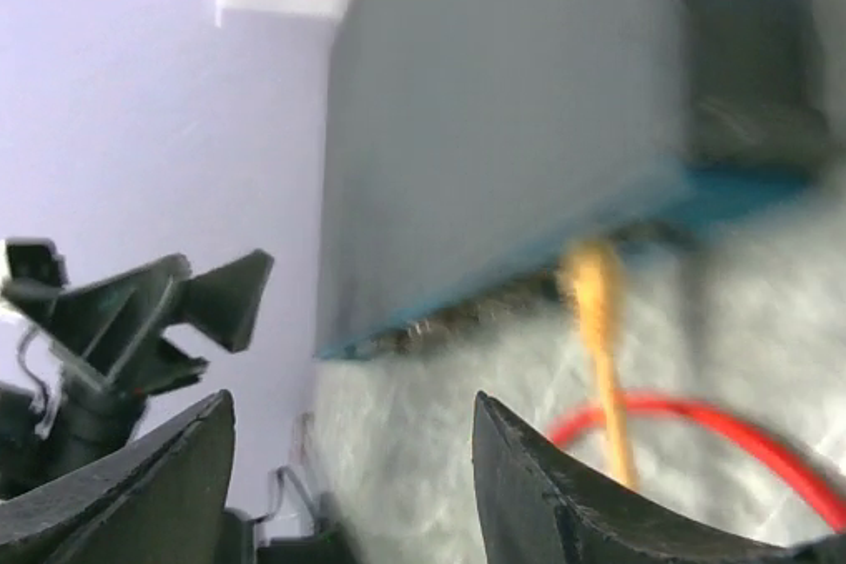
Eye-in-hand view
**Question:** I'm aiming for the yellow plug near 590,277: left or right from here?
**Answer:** right

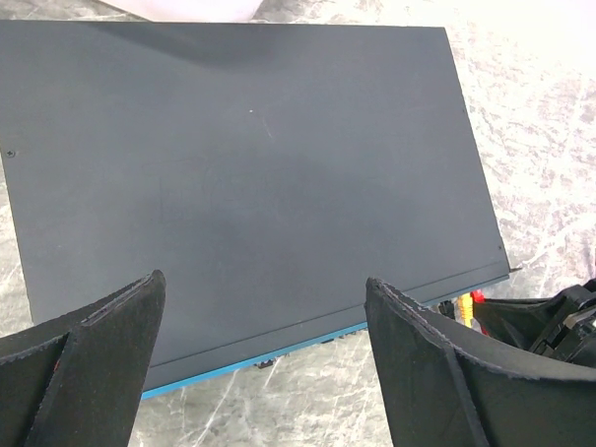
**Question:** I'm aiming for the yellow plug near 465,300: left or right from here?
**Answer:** right

